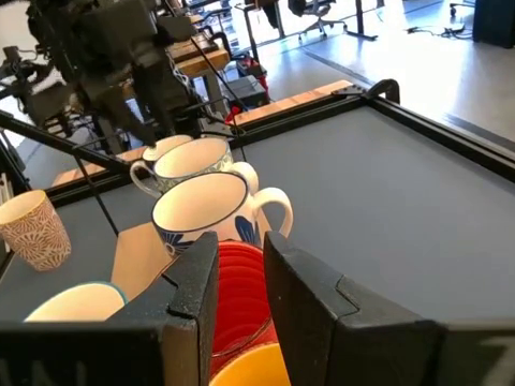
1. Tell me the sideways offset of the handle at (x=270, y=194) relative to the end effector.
3.5 cm right
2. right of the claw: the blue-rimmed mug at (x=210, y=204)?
no
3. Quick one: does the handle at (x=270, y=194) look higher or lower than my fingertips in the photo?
higher
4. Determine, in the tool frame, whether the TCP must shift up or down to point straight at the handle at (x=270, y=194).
down
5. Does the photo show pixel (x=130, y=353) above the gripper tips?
no
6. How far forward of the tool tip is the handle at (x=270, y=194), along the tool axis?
roughly 17.9 cm
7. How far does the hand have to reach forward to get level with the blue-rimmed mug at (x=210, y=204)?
roughly 19.5 cm
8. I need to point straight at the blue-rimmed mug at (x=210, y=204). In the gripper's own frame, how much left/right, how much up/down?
1.6 cm left, 6.5 cm down
